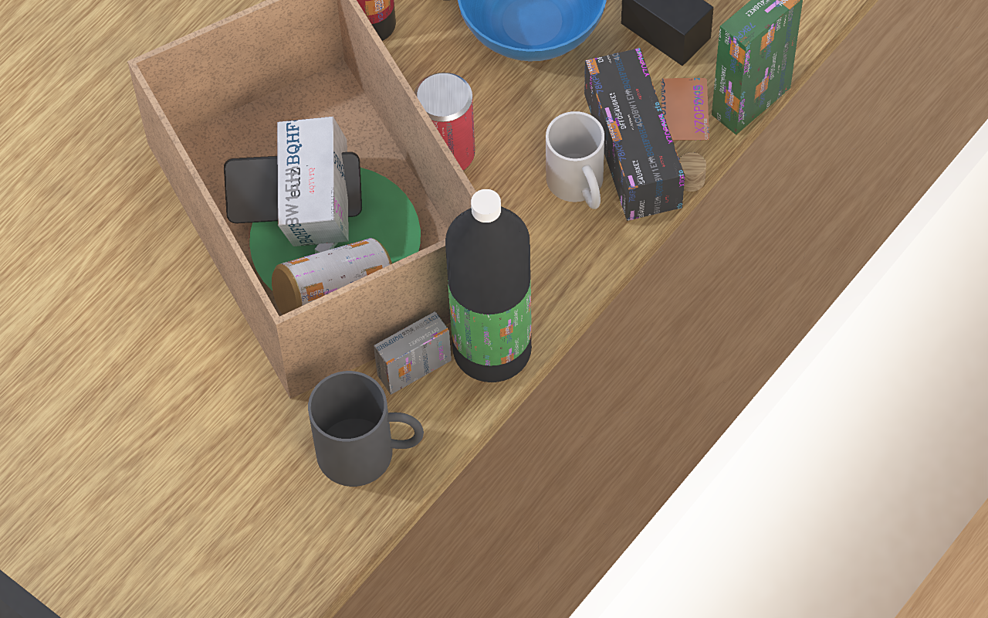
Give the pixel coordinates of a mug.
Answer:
(575, 157)

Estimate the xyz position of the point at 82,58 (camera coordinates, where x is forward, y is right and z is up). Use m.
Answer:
(3.142, -0.489, 0.298)

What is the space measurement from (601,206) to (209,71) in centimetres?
47.3

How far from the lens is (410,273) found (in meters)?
2.820

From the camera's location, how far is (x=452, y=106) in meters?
2.952

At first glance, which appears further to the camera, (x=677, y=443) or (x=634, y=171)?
(x=677, y=443)

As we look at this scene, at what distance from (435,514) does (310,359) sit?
3.385 ft

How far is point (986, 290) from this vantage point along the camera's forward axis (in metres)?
2.915

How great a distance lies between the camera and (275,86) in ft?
10.178

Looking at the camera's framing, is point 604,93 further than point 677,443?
No

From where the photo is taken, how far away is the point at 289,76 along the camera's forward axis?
10.172ft

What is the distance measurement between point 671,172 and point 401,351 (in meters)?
0.374

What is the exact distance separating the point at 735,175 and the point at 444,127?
1.251 m

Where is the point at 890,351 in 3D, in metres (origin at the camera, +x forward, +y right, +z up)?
(2.673, 0.401, -0.043)

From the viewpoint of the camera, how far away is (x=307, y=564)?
9.248ft

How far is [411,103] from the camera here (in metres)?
2.909

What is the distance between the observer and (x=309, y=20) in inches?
119.24

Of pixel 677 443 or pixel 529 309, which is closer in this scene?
pixel 529 309
